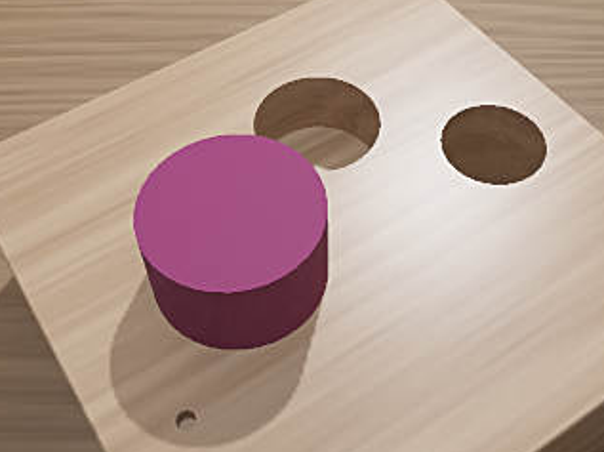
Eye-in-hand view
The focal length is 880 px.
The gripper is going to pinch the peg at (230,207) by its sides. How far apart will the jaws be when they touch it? 4.3 centimeters
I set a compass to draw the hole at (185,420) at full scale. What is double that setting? 0.4 centimeters
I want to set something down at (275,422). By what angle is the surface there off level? 0 degrees
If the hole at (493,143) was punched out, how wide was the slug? 2.8 centimeters
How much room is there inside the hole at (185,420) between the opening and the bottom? 0.4 centimeters
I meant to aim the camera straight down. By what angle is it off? 35 degrees
